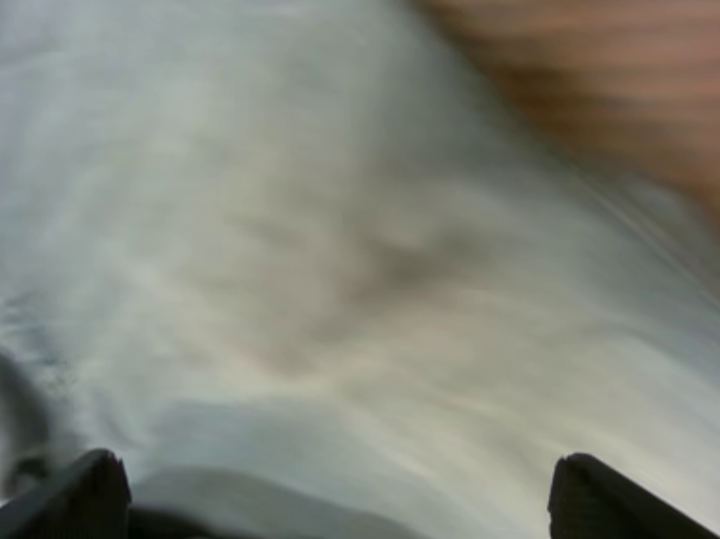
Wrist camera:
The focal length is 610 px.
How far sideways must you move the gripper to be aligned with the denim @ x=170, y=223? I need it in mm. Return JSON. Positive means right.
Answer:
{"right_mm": -62}
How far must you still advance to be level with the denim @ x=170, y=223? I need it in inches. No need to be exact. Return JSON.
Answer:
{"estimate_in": 5}
